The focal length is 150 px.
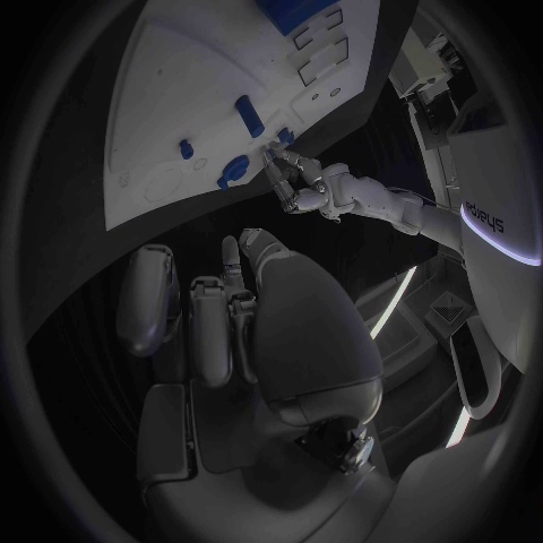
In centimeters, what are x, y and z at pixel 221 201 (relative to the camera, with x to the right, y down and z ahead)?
(-14.4, -17.2, 43.8)

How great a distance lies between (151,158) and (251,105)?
4.51 inches

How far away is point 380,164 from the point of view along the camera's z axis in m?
0.854

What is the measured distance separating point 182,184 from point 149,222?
9.9cm

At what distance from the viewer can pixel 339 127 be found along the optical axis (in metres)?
0.398

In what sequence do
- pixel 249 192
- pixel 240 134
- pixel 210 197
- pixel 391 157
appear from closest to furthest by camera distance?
pixel 240 134, pixel 210 197, pixel 249 192, pixel 391 157

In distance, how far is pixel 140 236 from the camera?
0.250 m

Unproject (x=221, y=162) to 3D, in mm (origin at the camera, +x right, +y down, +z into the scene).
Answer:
(-84, -157, 239)

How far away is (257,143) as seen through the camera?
0.255 meters

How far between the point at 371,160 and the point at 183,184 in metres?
1.275

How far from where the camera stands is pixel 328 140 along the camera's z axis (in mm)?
493

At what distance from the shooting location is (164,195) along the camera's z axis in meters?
0.201

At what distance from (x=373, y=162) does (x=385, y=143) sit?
15.4 centimetres

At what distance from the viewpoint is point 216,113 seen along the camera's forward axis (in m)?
0.121

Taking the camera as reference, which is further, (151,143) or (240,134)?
(240,134)

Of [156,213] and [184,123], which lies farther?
[156,213]

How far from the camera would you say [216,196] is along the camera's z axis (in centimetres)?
37.4

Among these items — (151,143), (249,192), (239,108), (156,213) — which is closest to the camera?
(151,143)

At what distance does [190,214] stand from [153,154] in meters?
0.265

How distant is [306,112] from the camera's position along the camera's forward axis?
22.5 centimetres

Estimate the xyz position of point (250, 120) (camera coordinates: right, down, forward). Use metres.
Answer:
(-0.018, -0.125, 0.127)

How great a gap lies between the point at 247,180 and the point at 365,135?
108.0cm

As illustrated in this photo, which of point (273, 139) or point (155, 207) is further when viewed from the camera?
point (273, 139)
